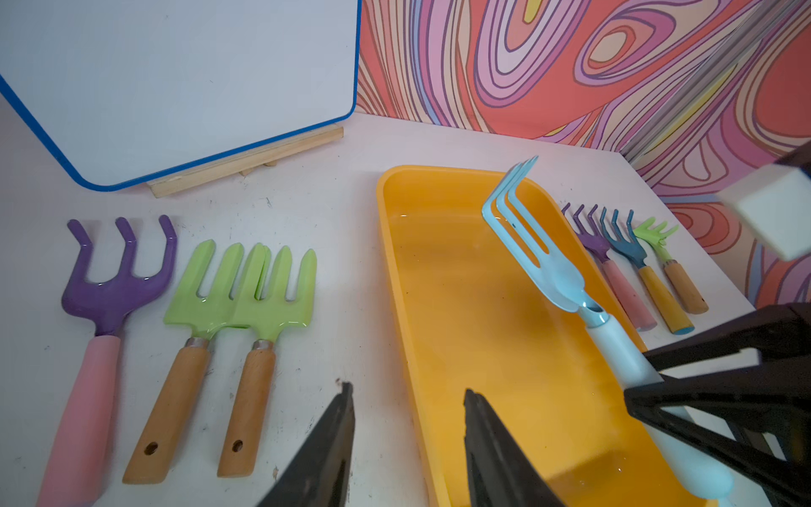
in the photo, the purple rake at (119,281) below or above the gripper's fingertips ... above
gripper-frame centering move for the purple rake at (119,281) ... left 25.2 centimetres, then down 4.8 centimetres
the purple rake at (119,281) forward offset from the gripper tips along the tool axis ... 14.8 centimetres
